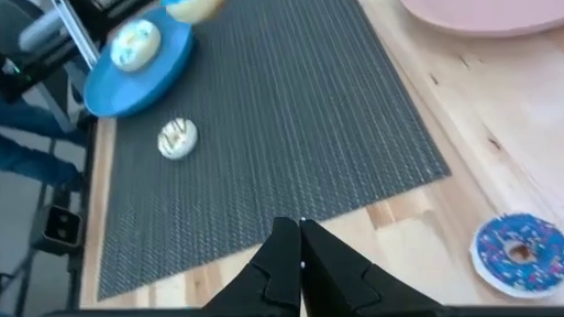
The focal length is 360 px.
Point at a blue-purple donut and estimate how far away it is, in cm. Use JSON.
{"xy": [528, 277], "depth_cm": 19.8}
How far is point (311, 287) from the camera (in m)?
0.087
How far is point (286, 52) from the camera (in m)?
0.406
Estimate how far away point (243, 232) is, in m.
0.322
